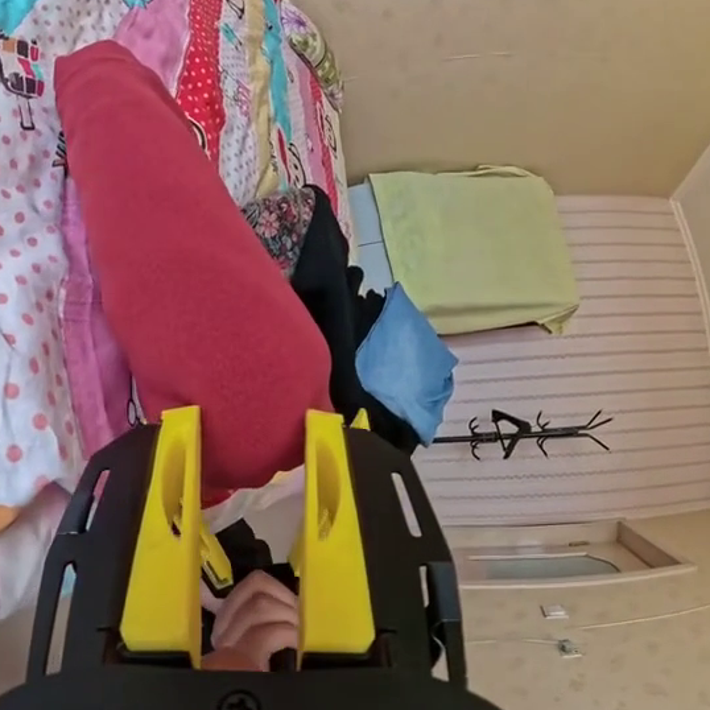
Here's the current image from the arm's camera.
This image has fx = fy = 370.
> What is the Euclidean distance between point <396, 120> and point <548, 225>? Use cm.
about 110.4 cm
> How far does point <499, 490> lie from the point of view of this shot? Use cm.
about 248.3 cm
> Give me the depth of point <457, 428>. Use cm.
about 255.5 cm
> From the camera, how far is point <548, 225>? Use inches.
about 87.1 in
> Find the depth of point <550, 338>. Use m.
about 2.433 m
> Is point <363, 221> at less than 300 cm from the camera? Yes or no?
yes
